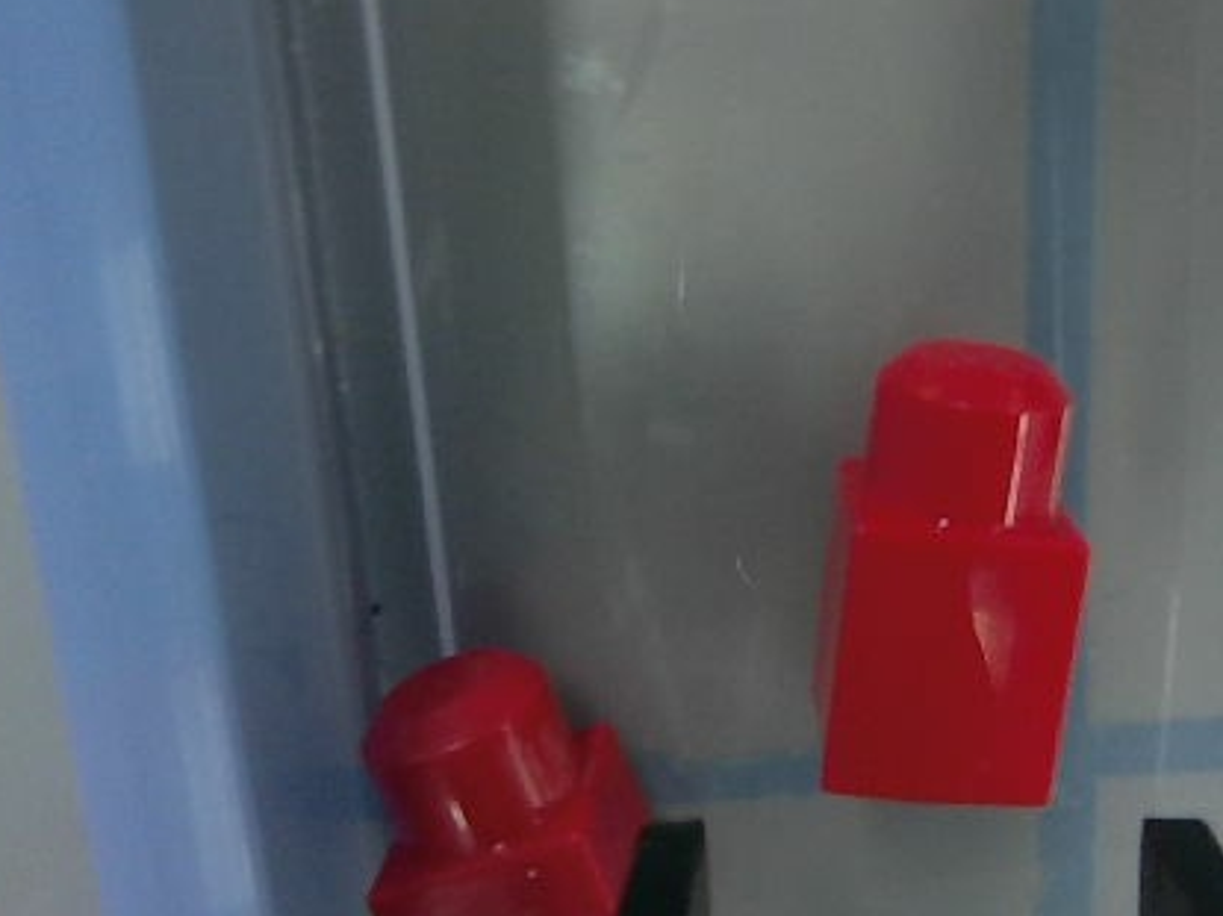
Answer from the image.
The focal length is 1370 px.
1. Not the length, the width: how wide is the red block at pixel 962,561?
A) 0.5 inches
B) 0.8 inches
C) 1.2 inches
C
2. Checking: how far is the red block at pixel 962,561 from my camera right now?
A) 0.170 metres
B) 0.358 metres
A
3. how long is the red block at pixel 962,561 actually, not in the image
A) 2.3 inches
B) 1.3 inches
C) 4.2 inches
A
